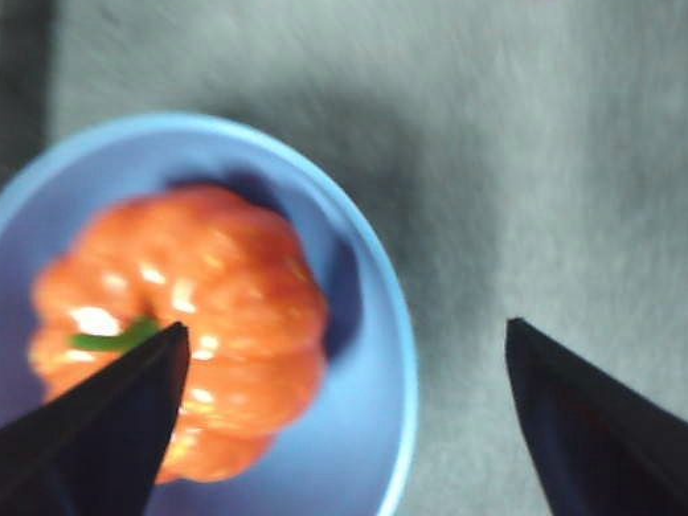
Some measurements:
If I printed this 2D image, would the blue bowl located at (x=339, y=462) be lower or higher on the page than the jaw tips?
The blue bowl located at (x=339, y=462) is lower in the 2D image.
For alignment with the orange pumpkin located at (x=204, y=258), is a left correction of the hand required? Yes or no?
yes
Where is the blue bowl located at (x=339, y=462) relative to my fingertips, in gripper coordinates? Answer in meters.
It's 0.003m to the left, 0.063m down and 0.030m forward in the gripper's frame.
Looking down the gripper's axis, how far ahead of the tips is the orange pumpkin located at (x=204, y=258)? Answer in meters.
0.030m more.
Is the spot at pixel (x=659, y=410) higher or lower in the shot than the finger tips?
In the shot, the spot at pixel (x=659, y=410) appears lower than the finger tips.
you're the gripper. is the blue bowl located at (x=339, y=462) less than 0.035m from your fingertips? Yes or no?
no
